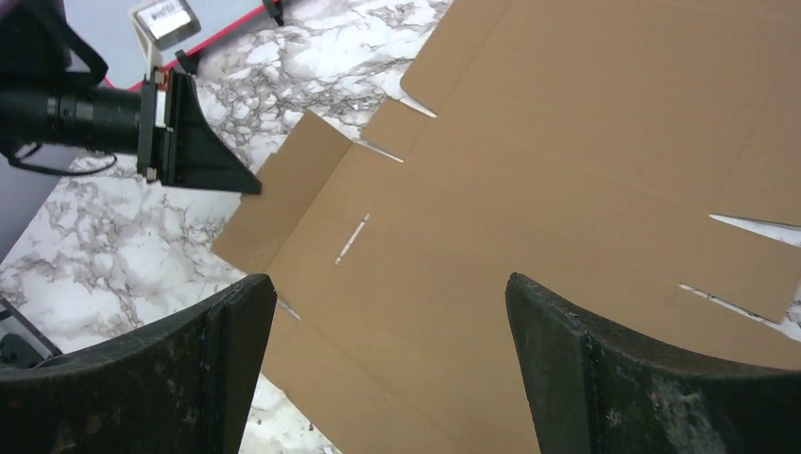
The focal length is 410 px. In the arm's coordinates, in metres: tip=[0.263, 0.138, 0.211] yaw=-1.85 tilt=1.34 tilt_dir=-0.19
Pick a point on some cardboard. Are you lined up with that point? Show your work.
Cardboard: at (610, 132)
Going straight down, the gripper lands at: (484, 358)
Gap right in the image ≈ 0.125 m
Gap up in the image ≈ 0.180 m
Image right, in the arm's axes = (cos(yaw), sin(yaw)) = (cos(-1.85), sin(-1.85)) = (-0.276, -0.961)
Image up, in the arm's axes = (-sin(yaw), cos(yaw)) = (0.961, -0.276)
Move = gap right × image right + gap up × image up = 0.125 × (-0.276, -0.961) + 0.180 × (0.961, -0.276) = (0.138, -0.170) m
New position = tip + move = (0.263, 0.138) + (0.138, -0.170) = (0.401, -0.032) m
Distance to move = √(0.138² + (-0.170)²) = 0.219 m
Lined up (within 0.02 m)? 0.219 ≥ 0.02, so no
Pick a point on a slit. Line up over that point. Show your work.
Slit: at (366, 218)
Going straight down, the gripper lands at: (484, 358)
Gap right in the image ≈ -0.104 m
Gap up in the image ≈ 0.138 m
Image right, in the arm's axes = (cos(yaw), sin(yaw)) = (cos(-1.85), sin(-1.85)) = (-0.276, -0.961)
Image up, in the arm's axes = (-sin(yaw), cos(yaw)) = (0.961, -0.276)
Move = gap right × image right + gap up × image up = -0.104 × (-0.276, -0.961) + 0.138 × (0.961, -0.276) = (0.161, 0.062) m
New position = tip + move = (0.263, 0.138) + (0.161, 0.062) = (0.424, 0.200) m
Distance to move = √(0.161² + 0.062²) = 0.173 m
Already lined up (within 0.02 m)? 0.173 ≥ 0.02, so no
